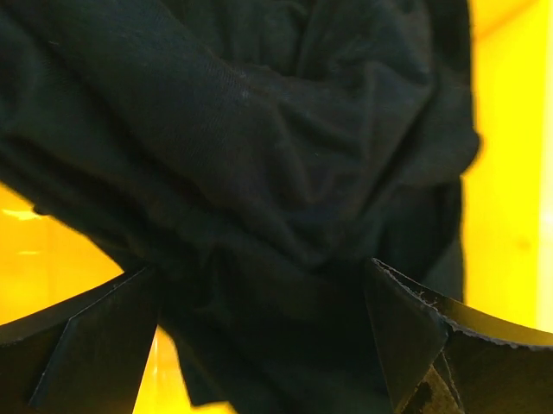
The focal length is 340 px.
Range to the black t-shirt seen at [259, 164]? Give it in mm.
=> 114 millimetres
Find the distance between point [174, 40] and the camera. Give it in mm.
=> 101 millimetres
Please tell me the depth of point [117, 346] as seen from the camera. Give it in mm.
=> 102 millimetres
Compute the depth of point [381, 186] in camera coordinates. Give it in mm.
=> 132 millimetres
